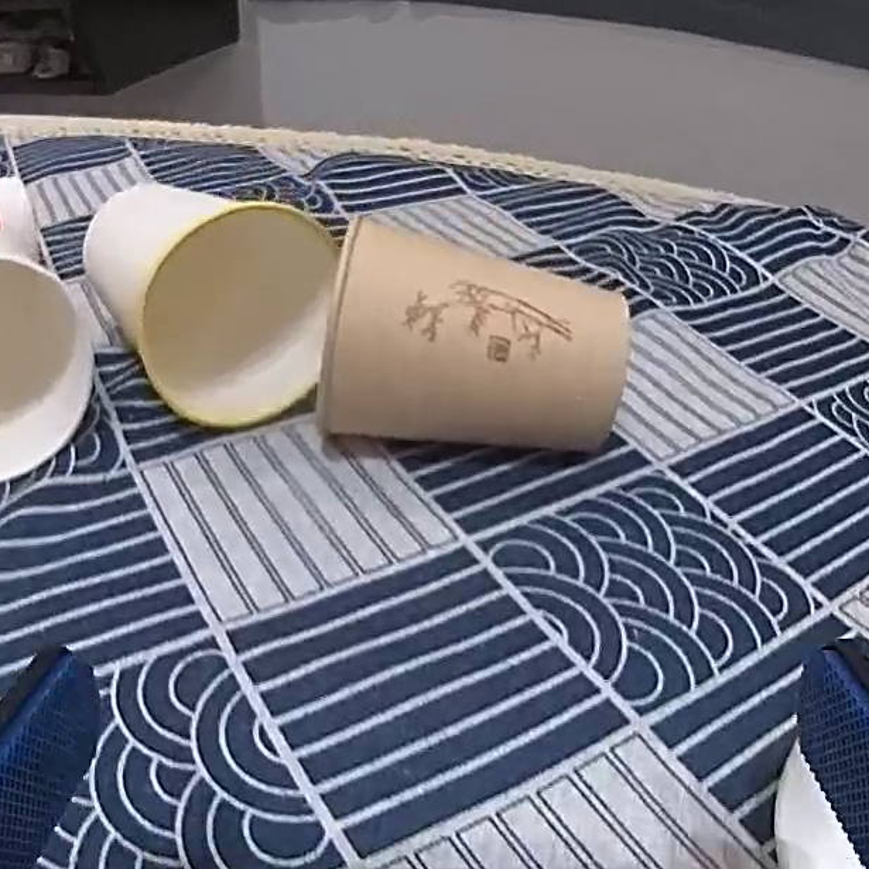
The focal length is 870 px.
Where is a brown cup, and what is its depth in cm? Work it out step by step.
Location: (451, 345)
Edges: (330, 324), (624, 368)
Size in the image = sqrt((624 - 330)^2 + (368 - 324)^2) = 297 px
Actual size ≈ 8.5 cm
Depth = focal length * actual size / size in the image = 870 * 8.5 / 297 = 24.9 cm
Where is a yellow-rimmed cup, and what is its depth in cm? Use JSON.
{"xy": [215, 288], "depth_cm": 26.2}
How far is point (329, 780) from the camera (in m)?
0.178
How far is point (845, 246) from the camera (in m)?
0.414
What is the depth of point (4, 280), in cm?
23.3
